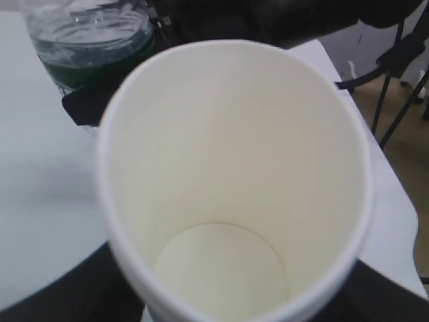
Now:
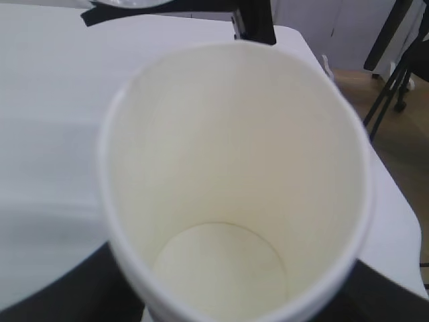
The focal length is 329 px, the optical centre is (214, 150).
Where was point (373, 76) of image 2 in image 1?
[402, 83]
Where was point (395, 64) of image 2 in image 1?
[424, 72]
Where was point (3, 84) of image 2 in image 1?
[55, 85]
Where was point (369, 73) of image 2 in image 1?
[396, 81]
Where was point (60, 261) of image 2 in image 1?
[106, 231]
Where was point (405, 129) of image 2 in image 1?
out of view
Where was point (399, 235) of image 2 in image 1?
[397, 228]
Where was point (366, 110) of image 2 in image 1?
[392, 117]
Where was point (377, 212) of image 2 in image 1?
[379, 208]
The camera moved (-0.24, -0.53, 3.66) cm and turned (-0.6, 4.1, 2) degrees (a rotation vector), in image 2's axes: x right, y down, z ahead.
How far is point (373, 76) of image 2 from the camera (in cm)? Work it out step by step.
Same point in image 1: (402, 83)
Lens distortion: small
Without the rotation = (402, 83) rotated by (0.6, -4.1, -2) degrees = (370, 76)
Parallax in x = 370 - 373 = -3 px, too small to triangulate
Depth by eye ≈ 169.0 cm
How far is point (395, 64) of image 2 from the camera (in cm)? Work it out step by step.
Same point in image 1: (424, 72)
Lens distortion: small
Without the rotation = (424, 72) rotated by (0.6, -4.1, -2) degrees = (390, 65)
Parallax in x = 390 - 395 = -5 px, too small to triangulate
Depth by eye ≈ 156.2 cm
